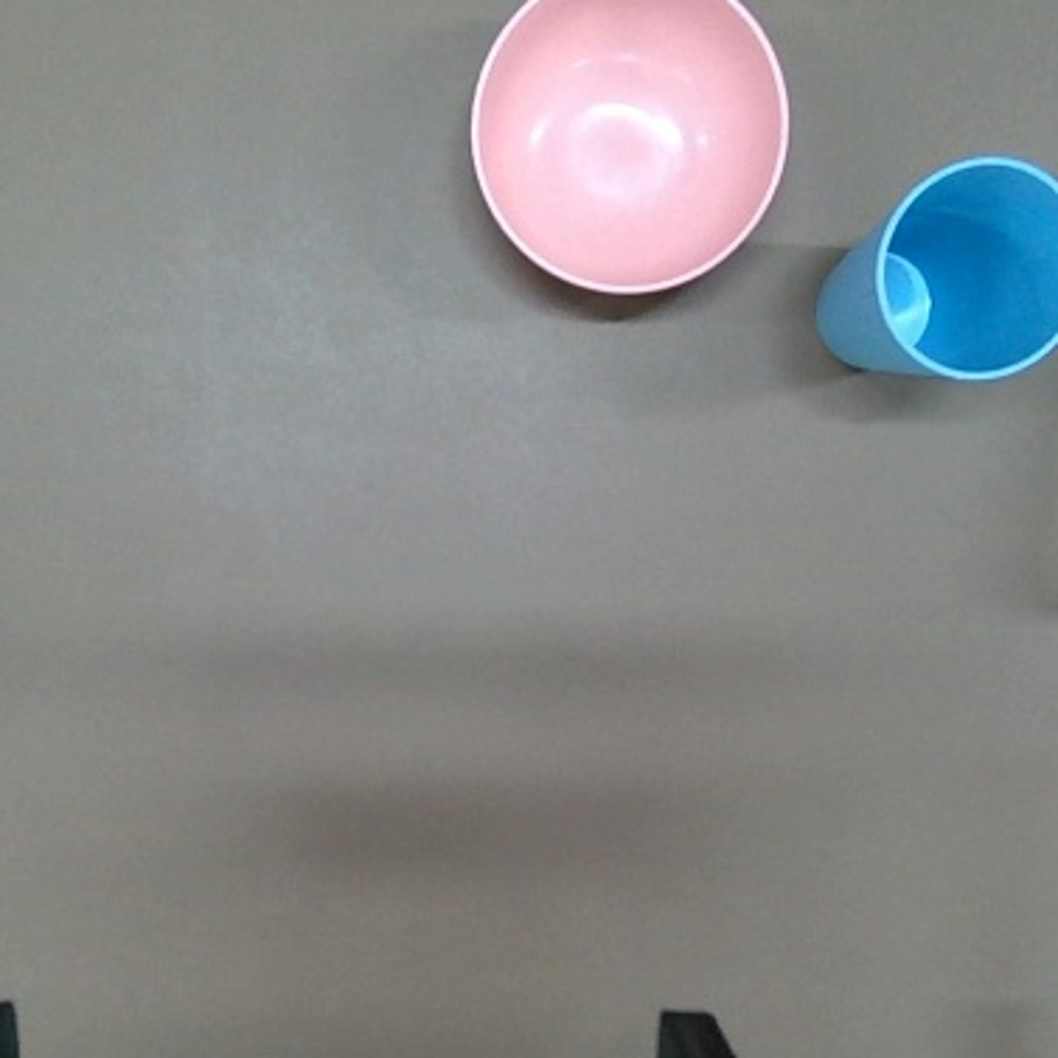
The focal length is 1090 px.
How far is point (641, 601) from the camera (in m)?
0.54
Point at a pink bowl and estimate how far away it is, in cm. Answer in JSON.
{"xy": [630, 124], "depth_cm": 49.8}
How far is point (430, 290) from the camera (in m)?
0.52
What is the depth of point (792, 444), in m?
0.53
